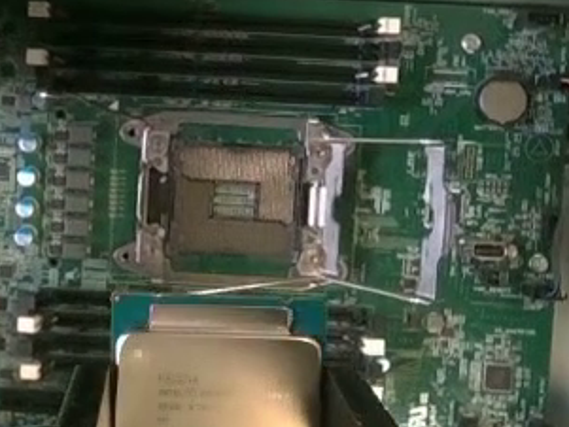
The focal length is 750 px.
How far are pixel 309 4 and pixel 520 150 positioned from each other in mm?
113

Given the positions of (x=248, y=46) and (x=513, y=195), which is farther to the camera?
(x=513, y=195)

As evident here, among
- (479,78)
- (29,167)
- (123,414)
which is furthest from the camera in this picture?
(479,78)

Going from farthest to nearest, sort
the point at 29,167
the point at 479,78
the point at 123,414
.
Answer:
the point at 479,78 > the point at 29,167 > the point at 123,414

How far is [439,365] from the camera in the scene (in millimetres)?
352

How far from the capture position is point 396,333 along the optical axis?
348 mm

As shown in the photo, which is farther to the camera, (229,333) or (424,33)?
(424,33)

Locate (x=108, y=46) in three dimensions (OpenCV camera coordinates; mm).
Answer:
(-77, -74, 319)

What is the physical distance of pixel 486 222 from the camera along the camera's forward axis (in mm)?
348

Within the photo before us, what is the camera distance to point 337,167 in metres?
0.33

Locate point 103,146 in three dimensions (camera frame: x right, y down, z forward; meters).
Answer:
(-0.081, -0.030, 0.325)

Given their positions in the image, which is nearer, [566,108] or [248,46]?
[248,46]

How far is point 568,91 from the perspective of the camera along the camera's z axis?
0.35 metres

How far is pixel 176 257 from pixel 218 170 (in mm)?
43

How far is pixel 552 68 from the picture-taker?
1.138 feet

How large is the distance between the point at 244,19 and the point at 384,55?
0.06m

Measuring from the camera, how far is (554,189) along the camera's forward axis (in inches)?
13.81

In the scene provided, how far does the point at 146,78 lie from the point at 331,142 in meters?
0.09

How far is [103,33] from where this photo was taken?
0.32 m

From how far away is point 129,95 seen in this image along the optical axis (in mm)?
323

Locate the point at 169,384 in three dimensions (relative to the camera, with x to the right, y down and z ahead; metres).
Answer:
(-0.022, 0.032, 0.141)

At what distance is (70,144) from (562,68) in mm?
219

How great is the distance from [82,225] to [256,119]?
90 millimetres
